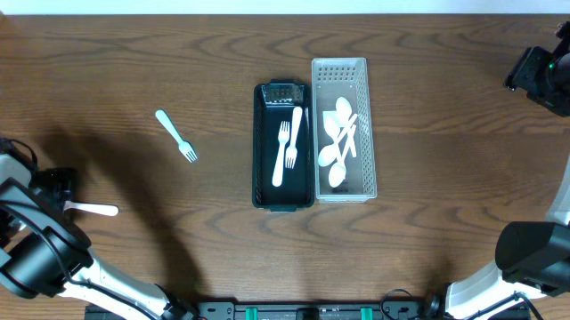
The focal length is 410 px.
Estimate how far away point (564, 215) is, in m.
0.428
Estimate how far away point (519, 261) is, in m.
0.461
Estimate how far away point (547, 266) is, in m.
0.450
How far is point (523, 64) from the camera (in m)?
0.626
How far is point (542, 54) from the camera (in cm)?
61.8
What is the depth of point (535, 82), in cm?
61.8
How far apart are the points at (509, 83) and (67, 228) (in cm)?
67.7
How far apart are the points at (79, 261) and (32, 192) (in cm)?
10.4
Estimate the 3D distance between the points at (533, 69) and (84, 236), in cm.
69.3
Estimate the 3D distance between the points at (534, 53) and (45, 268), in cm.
74.0
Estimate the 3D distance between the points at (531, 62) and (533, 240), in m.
0.314
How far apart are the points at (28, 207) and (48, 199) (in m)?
0.327
